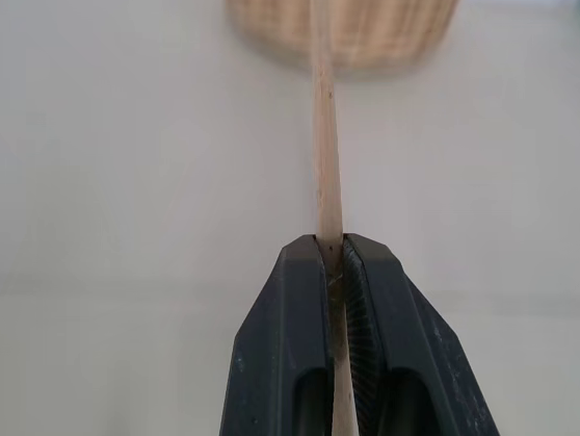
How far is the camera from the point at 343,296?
88mm

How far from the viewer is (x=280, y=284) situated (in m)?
0.07

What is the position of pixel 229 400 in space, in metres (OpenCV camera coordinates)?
(-0.008, 0.025, 0.057)

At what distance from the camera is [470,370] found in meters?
0.06

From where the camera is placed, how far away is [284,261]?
0.245 feet

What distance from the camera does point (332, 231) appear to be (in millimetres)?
97

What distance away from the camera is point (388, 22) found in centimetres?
27.5

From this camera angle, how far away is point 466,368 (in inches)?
2.36

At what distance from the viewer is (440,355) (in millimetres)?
61

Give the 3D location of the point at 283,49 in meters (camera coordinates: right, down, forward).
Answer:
(-0.005, -0.121, 0.292)

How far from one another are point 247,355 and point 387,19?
0.27m

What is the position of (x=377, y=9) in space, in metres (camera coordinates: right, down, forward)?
(0.058, -0.138, 0.268)

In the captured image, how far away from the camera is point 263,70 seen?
0.918 ft
